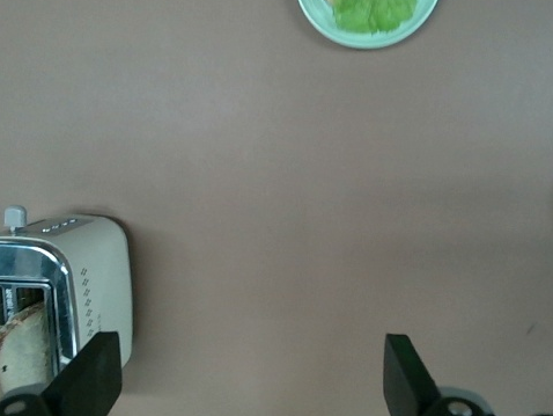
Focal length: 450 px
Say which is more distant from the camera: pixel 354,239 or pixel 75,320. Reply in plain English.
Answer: In terms of distance to the camera, between pixel 354,239 and pixel 75,320 the larger belongs to pixel 354,239.
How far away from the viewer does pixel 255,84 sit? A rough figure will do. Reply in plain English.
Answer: The scene depth at pixel 255,84 is 0.64 meters.
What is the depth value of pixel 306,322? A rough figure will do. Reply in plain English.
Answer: Along the camera's viewing axis, pixel 306,322 is 0.69 meters out.
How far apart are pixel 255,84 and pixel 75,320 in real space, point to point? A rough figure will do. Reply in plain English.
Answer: The distance from pixel 255,84 to pixel 75,320 is 0.39 meters.
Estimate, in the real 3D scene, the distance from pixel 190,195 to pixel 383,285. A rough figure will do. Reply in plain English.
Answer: In the real scene, pixel 190,195 and pixel 383,285 are separated by 0.32 meters, point to point.
